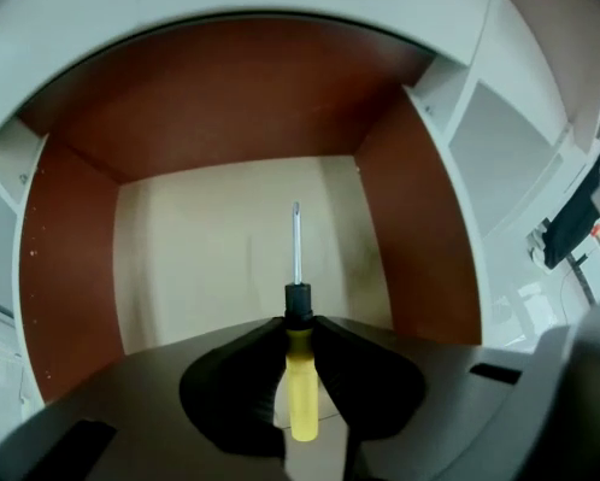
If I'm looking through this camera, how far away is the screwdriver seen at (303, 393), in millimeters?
105mm

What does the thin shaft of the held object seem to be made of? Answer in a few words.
Shiny metal

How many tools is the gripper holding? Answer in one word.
One

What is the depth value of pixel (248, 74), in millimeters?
83mm

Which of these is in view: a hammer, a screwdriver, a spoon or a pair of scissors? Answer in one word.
Screwdriver

